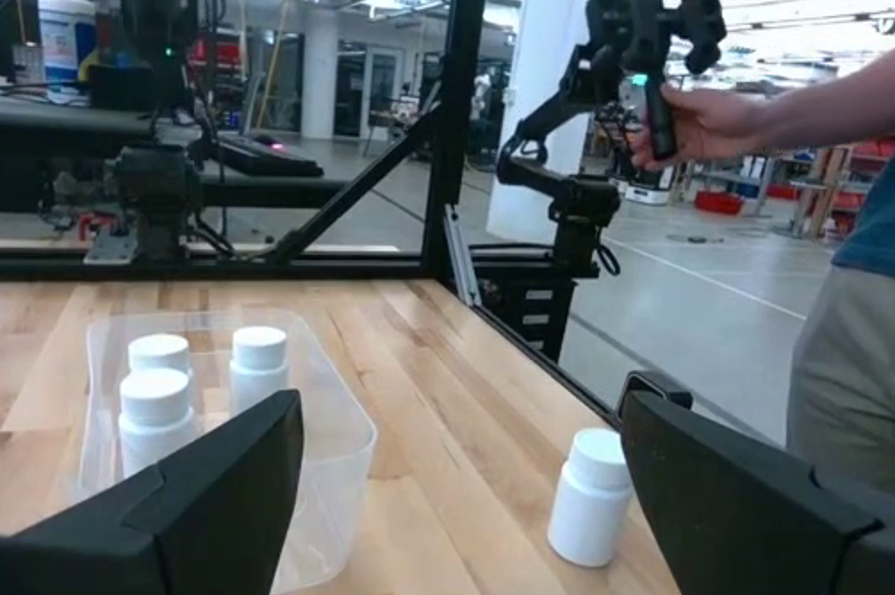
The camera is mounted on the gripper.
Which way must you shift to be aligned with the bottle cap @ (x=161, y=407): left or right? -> left
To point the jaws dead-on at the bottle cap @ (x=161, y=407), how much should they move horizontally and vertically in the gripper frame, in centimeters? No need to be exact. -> 12 cm to the left / 6 cm down
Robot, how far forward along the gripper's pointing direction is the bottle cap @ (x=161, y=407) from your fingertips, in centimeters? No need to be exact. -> about 12 cm
